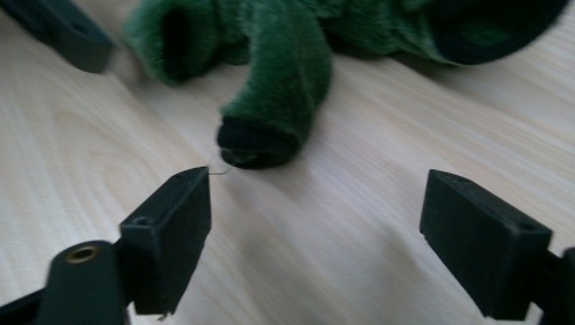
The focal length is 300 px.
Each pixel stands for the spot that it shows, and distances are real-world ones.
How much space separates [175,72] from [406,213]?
5.16 inches

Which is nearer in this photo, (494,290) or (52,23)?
(494,290)

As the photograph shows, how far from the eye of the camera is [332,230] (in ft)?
0.39

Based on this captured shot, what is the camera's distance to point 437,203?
0.282 feet

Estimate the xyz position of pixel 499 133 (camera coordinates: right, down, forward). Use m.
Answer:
(0.100, -0.014, 0.137)

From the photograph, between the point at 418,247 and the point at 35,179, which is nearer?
the point at 418,247

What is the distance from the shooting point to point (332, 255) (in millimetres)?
115

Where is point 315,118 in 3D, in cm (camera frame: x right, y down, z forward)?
(1.4, -2.2, 14.7)

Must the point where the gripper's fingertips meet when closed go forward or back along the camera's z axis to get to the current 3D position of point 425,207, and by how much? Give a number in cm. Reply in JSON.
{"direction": "back", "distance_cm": 1.9}

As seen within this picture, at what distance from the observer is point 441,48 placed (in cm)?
13.3

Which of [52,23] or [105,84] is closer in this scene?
[52,23]

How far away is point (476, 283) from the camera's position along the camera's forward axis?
7.1 centimetres

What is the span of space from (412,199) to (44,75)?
0.700 ft

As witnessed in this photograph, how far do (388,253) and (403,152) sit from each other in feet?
0.15

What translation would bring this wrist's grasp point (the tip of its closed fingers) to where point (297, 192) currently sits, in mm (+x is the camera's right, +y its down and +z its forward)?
(-4, 7, 16)

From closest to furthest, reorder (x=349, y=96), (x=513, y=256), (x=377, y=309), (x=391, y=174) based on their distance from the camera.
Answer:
(x=513, y=256) < (x=377, y=309) < (x=391, y=174) < (x=349, y=96)

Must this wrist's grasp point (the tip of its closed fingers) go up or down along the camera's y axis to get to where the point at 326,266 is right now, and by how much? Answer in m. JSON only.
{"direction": "down", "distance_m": 0.033}

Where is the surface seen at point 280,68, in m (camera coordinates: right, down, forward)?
(-0.002, -0.033, 0.102)

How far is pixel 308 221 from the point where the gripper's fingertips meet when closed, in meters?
0.02

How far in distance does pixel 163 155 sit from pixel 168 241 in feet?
0.29

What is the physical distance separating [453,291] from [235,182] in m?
0.10

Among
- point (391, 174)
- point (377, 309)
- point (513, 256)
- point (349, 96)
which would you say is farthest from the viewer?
point (349, 96)

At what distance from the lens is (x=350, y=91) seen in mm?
154

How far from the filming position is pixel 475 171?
12.9cm

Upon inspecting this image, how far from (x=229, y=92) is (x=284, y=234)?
0.08 meters

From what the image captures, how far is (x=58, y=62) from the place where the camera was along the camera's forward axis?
17.7cm

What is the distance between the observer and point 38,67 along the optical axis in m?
0.18
